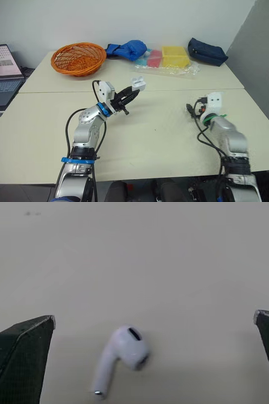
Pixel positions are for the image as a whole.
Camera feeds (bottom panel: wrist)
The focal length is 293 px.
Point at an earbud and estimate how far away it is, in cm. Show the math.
Pixel: (119, 357)
Endpoints: (94, 377), (143, 337)
Size in pixels = √((143 - 94)² + (377 - 337)²) = 63 px
True size ≈ 2.4 cm
Distance = focal length · true size / size in pixels = 293 · 2.4 / 63 = 11.2 cm
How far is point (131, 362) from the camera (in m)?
0.11
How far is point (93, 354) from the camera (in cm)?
11.7
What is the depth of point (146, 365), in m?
0.11
